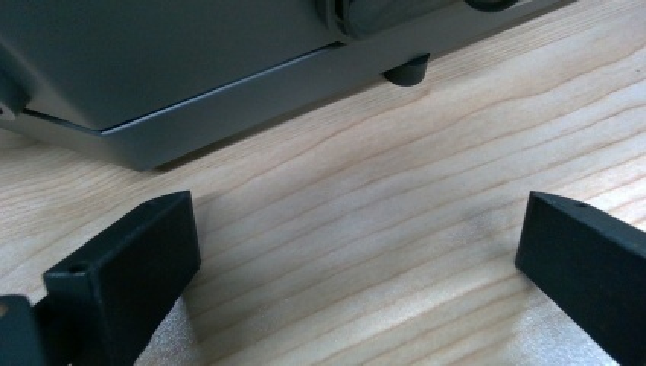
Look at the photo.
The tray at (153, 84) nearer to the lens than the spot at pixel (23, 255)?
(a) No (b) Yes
(b)
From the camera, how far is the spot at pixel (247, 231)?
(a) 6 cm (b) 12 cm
(b)
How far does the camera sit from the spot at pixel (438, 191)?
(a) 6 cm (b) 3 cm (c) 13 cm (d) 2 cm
(c)
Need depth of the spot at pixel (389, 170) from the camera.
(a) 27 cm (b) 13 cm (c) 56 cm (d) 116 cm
(b)
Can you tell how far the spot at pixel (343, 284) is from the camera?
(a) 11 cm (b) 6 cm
(a)
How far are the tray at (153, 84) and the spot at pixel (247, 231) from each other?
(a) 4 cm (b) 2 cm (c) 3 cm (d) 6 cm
(d)
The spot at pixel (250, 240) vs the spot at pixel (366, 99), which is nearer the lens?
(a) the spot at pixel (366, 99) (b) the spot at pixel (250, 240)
(b)
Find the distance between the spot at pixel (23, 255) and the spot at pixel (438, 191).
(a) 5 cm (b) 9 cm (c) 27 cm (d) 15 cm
(d)
